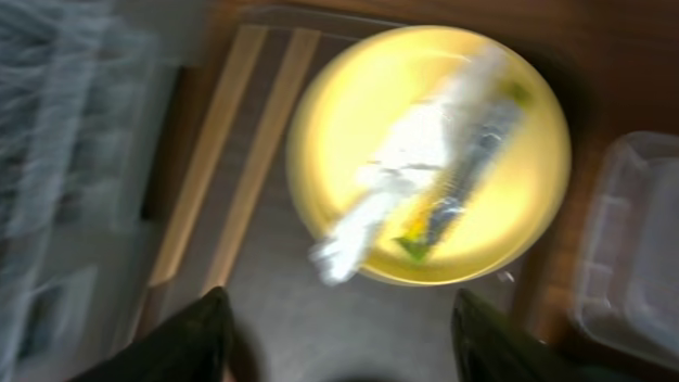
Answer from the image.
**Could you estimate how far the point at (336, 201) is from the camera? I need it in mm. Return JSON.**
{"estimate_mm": 279}

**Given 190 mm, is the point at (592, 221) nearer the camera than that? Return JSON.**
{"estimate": false}

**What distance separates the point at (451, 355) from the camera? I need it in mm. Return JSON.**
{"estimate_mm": 254}

